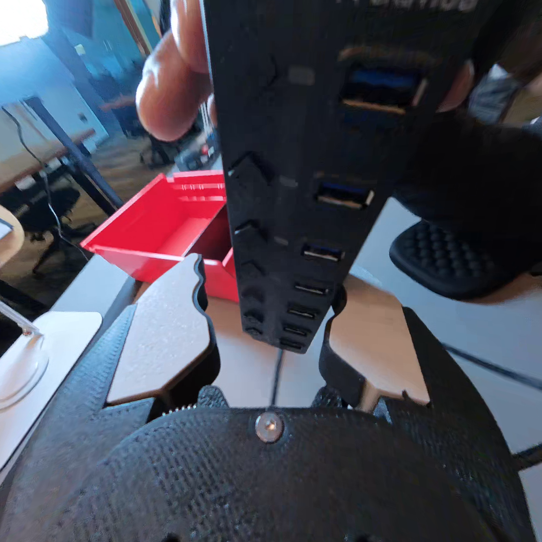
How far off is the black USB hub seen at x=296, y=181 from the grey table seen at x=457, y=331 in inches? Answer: Approximately 11.0 inches
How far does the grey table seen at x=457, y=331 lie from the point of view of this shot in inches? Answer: Approximately 9.6 inches
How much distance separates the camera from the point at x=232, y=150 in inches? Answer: Approximately 2.4 inches
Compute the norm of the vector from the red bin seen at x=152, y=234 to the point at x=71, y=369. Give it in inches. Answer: Approximately 10.4 inches
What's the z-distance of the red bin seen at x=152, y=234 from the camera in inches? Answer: Approximately 18.5 inches
